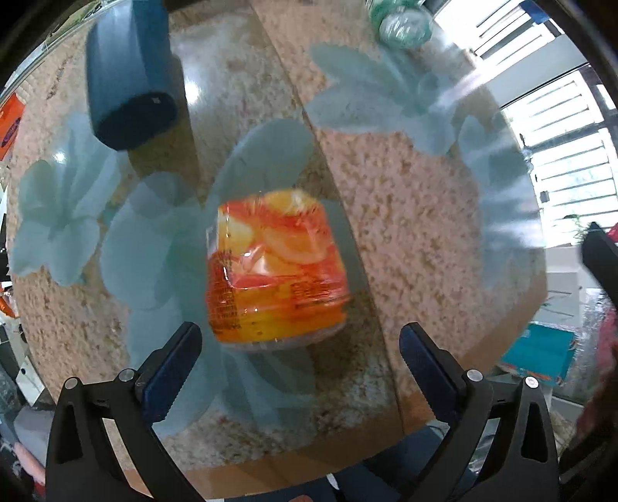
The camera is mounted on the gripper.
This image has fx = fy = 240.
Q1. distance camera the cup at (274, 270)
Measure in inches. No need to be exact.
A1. 3 in.

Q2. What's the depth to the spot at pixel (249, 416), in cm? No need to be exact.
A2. 14 cm.

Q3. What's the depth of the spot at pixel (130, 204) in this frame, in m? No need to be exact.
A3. 0.12 m.

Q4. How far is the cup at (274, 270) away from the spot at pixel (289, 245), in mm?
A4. 11 mm.

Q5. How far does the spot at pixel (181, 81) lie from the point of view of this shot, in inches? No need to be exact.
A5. 5 in.

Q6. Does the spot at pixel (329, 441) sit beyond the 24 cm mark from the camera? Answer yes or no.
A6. No.

